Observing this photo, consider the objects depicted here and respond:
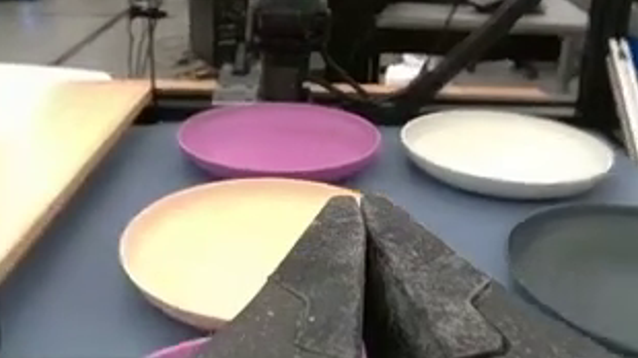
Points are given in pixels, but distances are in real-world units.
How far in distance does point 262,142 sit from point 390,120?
170 mm

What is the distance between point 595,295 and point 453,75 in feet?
1.20

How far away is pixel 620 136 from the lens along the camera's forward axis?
77.9cm

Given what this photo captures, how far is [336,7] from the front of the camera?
1.08 metres

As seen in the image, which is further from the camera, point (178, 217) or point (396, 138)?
point (396, 138)

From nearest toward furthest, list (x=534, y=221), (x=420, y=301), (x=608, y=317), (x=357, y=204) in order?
1. (x=420, y=301)
2. (x=357, y=204)
3. (x=608, y=317)
4. (x=534, y=221)

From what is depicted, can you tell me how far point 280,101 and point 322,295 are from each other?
27.92 inches

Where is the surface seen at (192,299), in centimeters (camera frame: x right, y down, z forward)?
(-8.1, 7.6, 42.9)

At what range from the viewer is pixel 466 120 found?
0.73m

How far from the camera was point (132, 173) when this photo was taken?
2.022ft

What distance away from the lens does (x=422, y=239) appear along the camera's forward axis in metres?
0.09

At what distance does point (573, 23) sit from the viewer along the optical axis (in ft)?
3.36

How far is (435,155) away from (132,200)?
0.30 m

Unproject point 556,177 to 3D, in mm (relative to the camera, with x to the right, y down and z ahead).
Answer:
(221, -2, 630)

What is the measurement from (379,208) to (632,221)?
18.82 inches

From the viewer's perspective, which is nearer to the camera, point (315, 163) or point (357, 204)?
point (357, 204)

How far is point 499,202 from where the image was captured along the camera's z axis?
1.917 ft

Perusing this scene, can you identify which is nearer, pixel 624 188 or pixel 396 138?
pixel 624 188

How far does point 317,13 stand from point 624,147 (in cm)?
37.5

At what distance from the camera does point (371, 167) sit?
0.65 meters

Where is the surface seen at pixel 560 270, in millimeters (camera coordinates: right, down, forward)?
(169, 63, 478)

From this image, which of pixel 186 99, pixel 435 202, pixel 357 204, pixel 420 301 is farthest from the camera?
pixel 186 99

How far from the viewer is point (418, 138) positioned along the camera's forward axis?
69.0 centimetres
